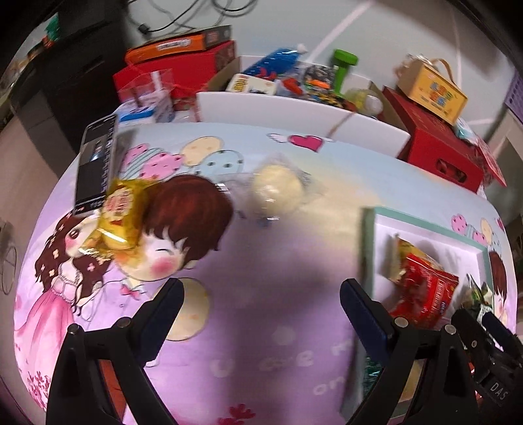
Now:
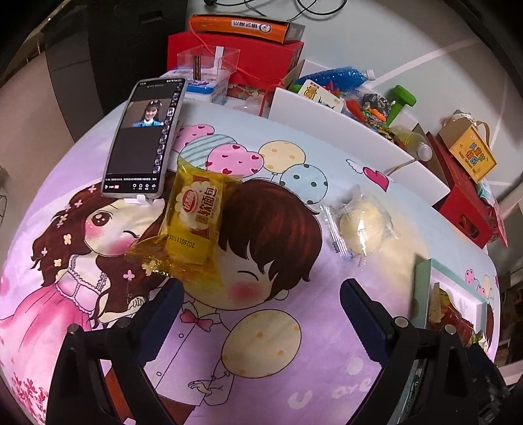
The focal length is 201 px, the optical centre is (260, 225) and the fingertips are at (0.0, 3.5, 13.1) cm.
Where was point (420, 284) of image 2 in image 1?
[368, 238]
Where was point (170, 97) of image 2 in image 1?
[107, 132]
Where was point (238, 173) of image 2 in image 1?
[163, 175]
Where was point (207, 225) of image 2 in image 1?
[121, 217]
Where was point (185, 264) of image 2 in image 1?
[119, 251]
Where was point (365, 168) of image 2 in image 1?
[292, 136]
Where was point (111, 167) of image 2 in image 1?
[78, 195]
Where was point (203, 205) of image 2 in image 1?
[119, 204]
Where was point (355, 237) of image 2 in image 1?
[267, 202]
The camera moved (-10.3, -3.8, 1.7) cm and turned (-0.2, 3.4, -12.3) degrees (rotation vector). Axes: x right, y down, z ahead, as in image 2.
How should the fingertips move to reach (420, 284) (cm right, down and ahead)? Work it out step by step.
Same point in image 1: (368, 238)
Lens distortion: too large to triangulate
Depth ≈ 18.7 cm
Right of the camera ≈ 20.3 cm
Down from the camera ≈ 7.5 cm
From the fingertips = (right, down, depth) - fingertips = (20.3, 7.5, 18.7) - (0.0, 3.5, 13.1) = (20.3, 4.0, 5.6) cm
Between the fingers? no
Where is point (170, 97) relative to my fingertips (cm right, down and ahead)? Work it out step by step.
Same point in image 1: (107, 132)
Lens distortion: too large to triangulate
Depth ≈ 18.5 cm
Right of the camera ≈ -10.6 cm
Down from the camera ≈ -15.1 cm
From the fingertips = (right, down, depth) - fingertips = (-10.6, -15.1, 18.5) - (0.0, 3.5, 13.1) = (-10.6, -18.6, 5.4) cm
Between the fingers? no
